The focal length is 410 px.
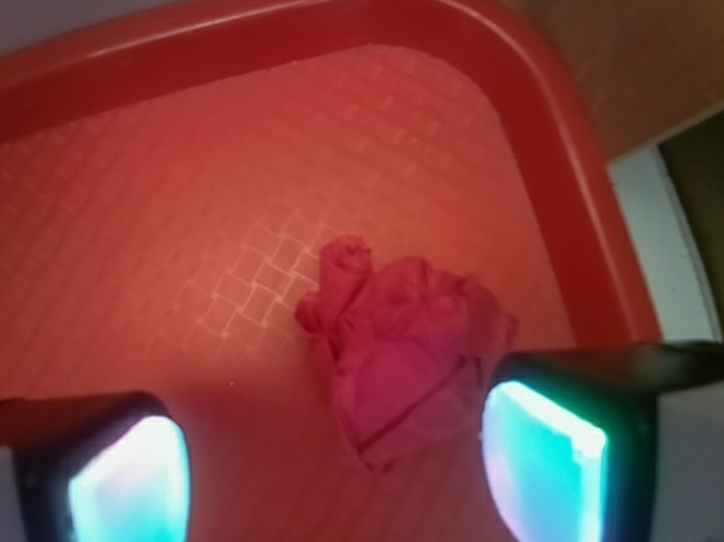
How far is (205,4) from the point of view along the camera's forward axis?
0.113 metres

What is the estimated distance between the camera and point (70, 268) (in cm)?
11.1

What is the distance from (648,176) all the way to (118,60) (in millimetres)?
182

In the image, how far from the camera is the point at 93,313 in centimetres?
11.0

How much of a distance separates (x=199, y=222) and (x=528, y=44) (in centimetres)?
11.1

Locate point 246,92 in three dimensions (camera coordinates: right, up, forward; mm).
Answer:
(-36, 56, 124)

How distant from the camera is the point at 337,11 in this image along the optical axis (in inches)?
4.72

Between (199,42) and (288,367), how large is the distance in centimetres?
10.0

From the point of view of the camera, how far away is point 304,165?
12.3cm

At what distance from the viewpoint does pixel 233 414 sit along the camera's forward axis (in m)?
0.111

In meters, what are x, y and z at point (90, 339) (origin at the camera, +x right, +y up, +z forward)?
(-0.078, -0.020, 0.109)

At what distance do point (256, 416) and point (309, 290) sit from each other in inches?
1.53

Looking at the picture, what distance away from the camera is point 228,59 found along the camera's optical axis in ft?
0.395

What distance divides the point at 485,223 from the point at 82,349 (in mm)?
126

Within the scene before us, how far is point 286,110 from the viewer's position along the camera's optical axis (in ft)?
0.409

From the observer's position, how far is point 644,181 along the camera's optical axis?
0.474 ft

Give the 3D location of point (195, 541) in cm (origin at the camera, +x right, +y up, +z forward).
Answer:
(-4.6, -7.6, 10.5)

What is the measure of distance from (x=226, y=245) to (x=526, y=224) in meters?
0.092
